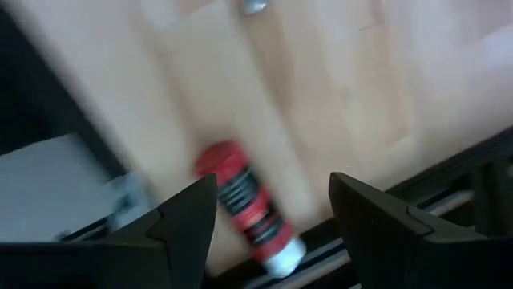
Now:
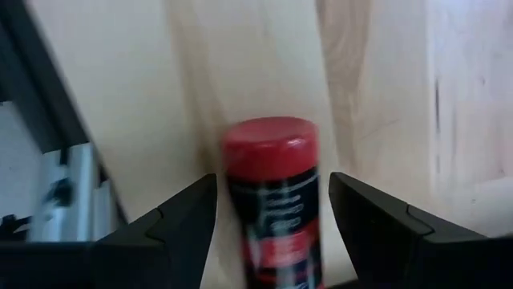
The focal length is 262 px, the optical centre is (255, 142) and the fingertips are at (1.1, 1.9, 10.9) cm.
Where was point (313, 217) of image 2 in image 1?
[259, 191]
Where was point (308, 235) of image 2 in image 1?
[261, 201]
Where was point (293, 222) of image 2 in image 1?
[248, 199]
